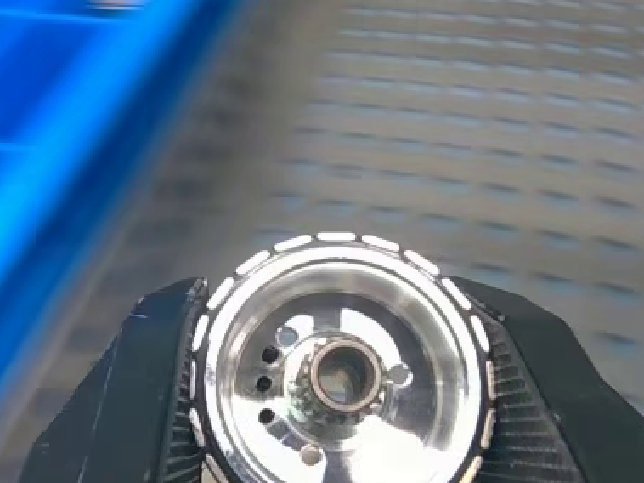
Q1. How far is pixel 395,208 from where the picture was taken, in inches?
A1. 9.3 in

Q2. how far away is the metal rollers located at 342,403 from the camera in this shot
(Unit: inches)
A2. 3.2 in

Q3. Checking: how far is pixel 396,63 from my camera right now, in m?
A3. 0.287 m

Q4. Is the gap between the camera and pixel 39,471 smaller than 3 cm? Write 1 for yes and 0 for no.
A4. 0

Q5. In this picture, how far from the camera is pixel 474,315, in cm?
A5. 8.3 cm

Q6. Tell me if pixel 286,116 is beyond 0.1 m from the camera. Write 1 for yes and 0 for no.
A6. 1

